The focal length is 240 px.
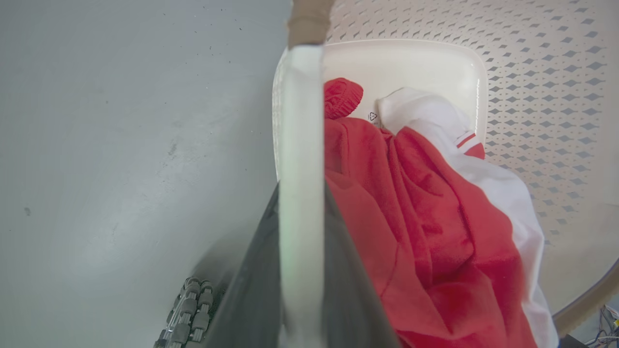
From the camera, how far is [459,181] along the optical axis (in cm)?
16.1

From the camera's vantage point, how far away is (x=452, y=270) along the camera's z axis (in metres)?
0.14

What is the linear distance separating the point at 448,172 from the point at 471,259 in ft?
0.19

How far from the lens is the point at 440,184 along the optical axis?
164mm

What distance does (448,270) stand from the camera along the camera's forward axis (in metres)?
0.14

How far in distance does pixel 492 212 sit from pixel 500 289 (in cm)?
4.7

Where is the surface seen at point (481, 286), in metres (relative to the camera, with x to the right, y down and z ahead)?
(0.098, 0.068, 0.130)

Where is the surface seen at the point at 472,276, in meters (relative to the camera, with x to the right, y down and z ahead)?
(0.098, 0.065, 0.137)

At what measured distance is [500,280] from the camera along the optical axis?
14.0cm

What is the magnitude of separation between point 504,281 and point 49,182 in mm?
547

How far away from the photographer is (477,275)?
0.449 feet

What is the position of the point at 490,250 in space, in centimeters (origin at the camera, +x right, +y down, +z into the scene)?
(11.5, 5.3, 14.6)

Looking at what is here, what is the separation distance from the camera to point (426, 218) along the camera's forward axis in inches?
5.96

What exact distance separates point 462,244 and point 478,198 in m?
0.03

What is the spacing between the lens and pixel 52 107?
1.069ft

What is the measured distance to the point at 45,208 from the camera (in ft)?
1.10
